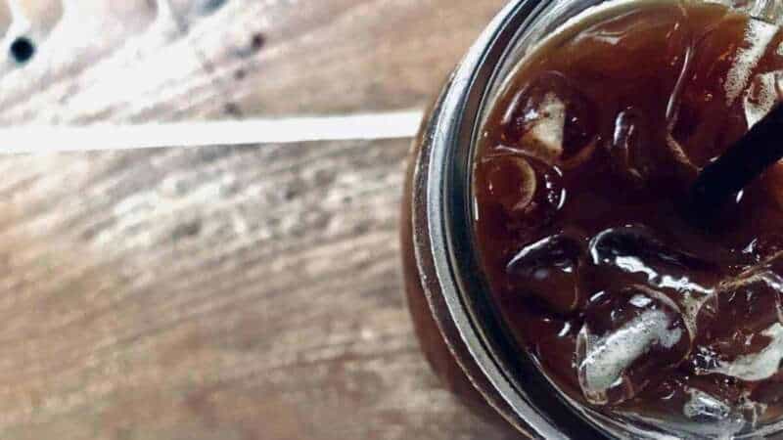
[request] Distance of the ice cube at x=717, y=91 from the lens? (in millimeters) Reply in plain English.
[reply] Looking through the camera, the ice cube at x=717, y=91 is about 275 mm away.
